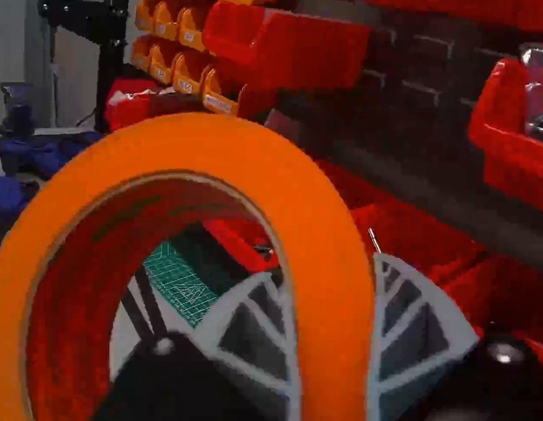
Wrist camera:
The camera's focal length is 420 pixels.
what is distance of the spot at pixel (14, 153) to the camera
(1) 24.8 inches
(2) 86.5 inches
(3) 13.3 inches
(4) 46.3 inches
(1) 24.8 inches
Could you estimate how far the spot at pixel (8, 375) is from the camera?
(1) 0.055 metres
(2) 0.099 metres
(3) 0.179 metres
(2) 0.099 metres
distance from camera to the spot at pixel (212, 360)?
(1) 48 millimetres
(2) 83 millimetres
(2) 83 millimetres
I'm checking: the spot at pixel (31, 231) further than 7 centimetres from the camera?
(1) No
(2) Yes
(2) Yes
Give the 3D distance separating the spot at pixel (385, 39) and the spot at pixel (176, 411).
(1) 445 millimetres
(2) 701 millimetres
(1) 445 millimetres
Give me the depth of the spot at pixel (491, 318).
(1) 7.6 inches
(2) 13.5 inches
(2) 13.5 inches
